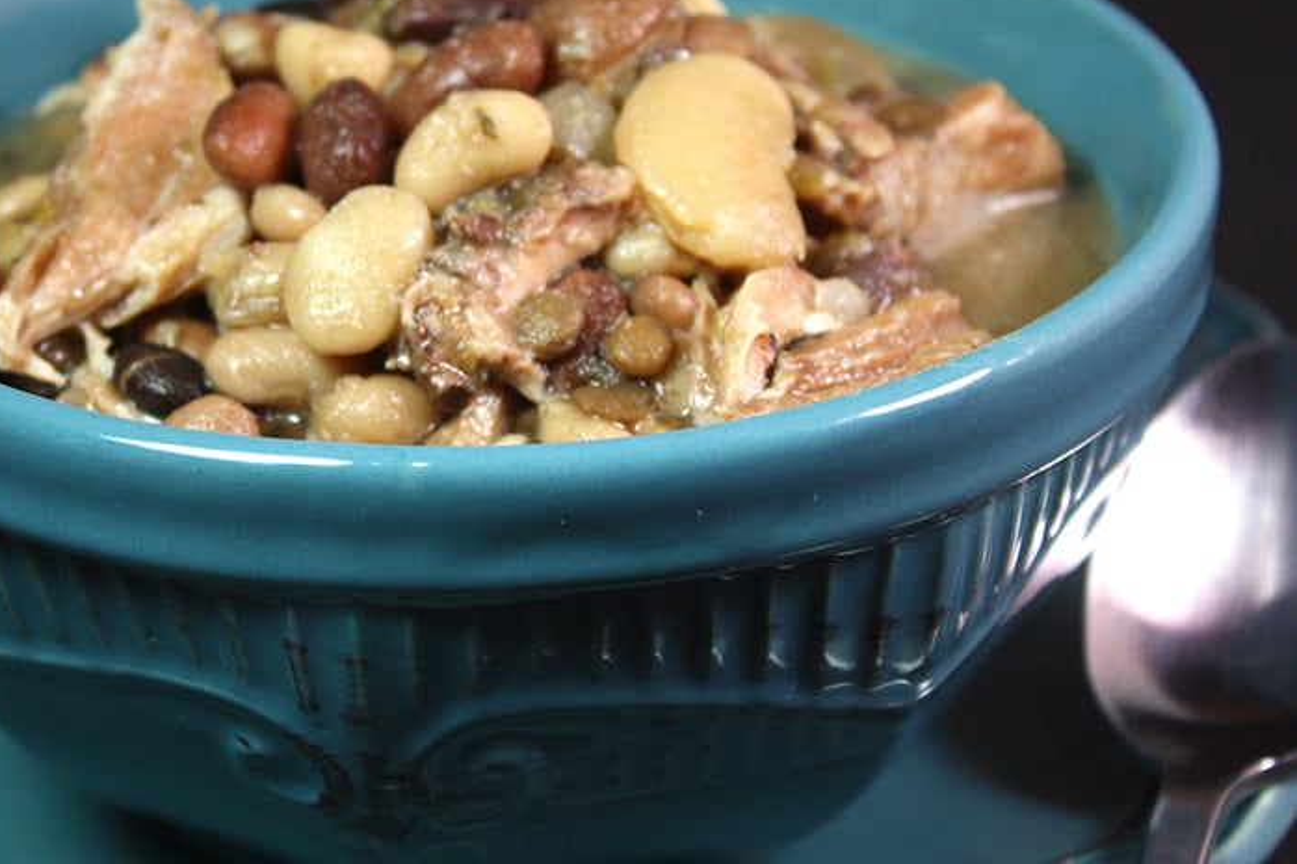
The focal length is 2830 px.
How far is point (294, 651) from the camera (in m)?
0.249
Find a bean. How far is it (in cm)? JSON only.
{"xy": [716, 160], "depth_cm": 27.4}
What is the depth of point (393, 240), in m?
0.267
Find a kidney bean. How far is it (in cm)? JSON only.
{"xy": [469, 69], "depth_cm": 28.2}
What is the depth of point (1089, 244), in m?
0.297
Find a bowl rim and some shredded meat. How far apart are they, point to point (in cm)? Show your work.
Bowl rim: pixel (430, 476), depth ~ 23.5 cm
Shredded meat: pixel (127, 194), depth ~ 29.3 cm
Gap in the image plane ~ 4.1 cm
Depth gap = 29.3 - 23.5 = 5.8 cm
Straight-line distance = sqrt(gap in the image plane**2 + depth gap**2) = sqrt(4.1**2 + 5.8**2) = 7.1 cm
